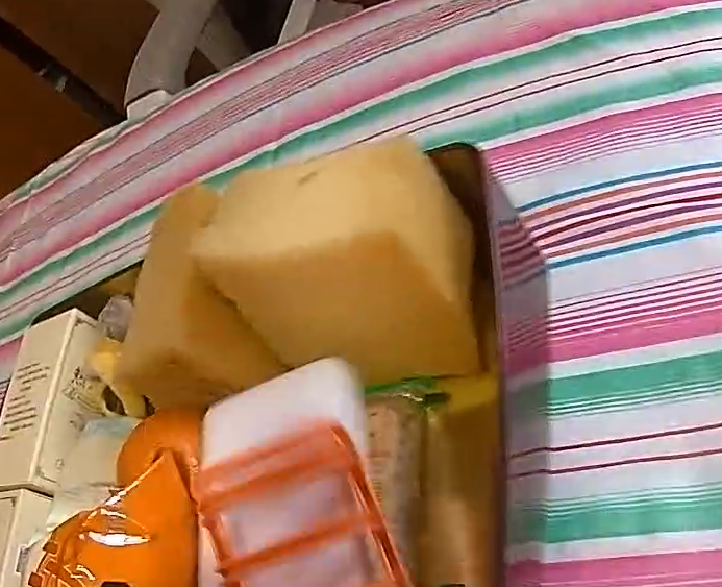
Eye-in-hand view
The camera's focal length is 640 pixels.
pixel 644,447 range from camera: 18.0 cm.
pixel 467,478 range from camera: 20.1 cm.
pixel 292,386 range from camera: 20.2 cm.
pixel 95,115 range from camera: 110.1 cm.
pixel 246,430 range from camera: 20.2 cm.
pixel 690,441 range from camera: 17.3 cm.
